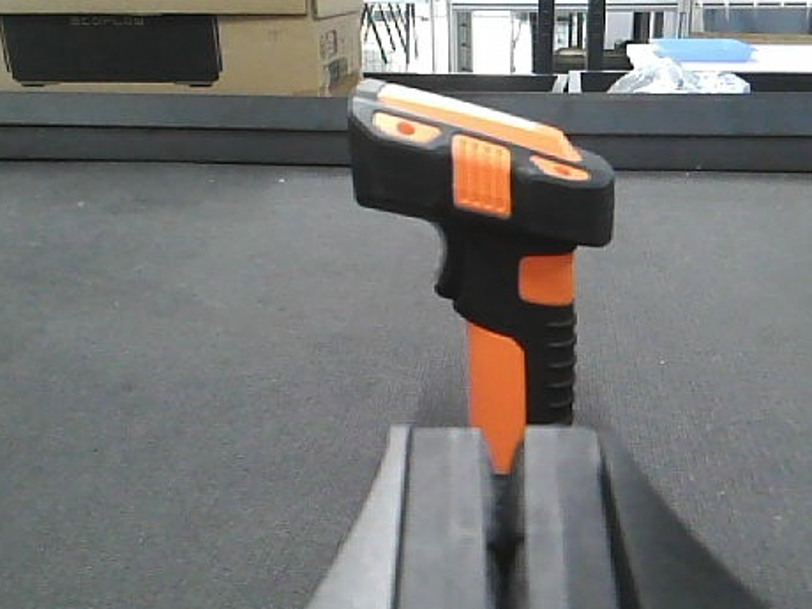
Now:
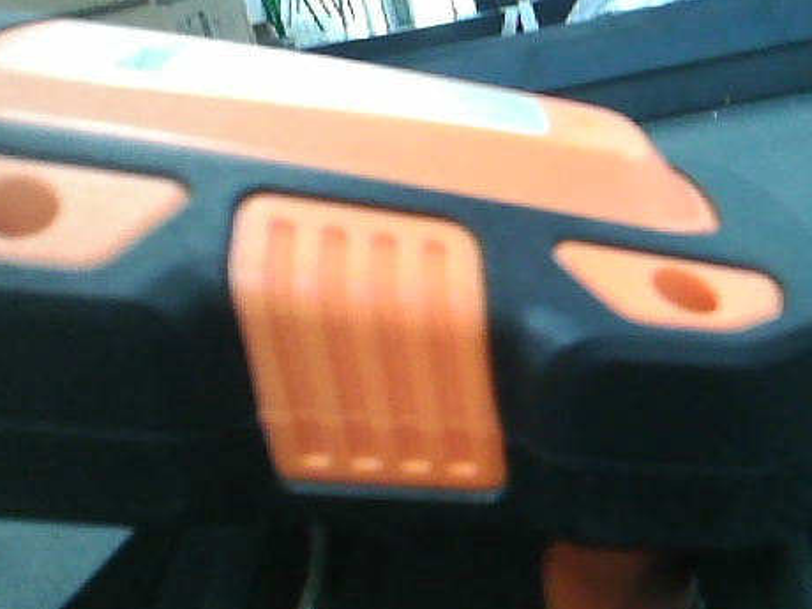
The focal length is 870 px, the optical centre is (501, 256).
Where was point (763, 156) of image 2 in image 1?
[707, 203]
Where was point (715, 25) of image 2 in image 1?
[699, 112]
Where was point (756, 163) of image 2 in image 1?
[700, 205]
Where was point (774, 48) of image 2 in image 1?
[737, 136]
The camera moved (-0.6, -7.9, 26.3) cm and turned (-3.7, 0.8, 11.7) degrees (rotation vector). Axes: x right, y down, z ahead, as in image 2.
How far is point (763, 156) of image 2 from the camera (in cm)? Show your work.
Same point in image 1: (707, 203)
Lens distortion: small
Without the rotation = (707, 203) rotated by (3.7, -0.8, -11.7) degrees = (675, 107)
Parallax in x = 675 - 763 = -88 px
Pixels from centre = 675 - 501 = 174 px
Depth = (focal length * move right - pixels from centre * move ahead) / parallax = (870 * (-0.6) - 174 * 26.3) / (-88) = (-522 - 4576.2) / (-88) = -5098.2 / (-88) = 57.9 cm
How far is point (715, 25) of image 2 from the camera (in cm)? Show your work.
Same point in image 1: (699, 112)
Lens distortion: small
Without the rotation = (699, 112) rotated by (3.7, -0.8, -11.7) degrees = (650, 18)
Parallax in x = 650 - 715 = -65 px
Pixels from centre = 650 - 501 = 149 px
Depth = (focal length * move right - pixels from centre * move ahead) / parallax = (870 * (-0.6) - 149 * 26.3) / (-65) = (-522 - 3918.7) / (-65) = -4440.7 / (-65) = 68.3 cm
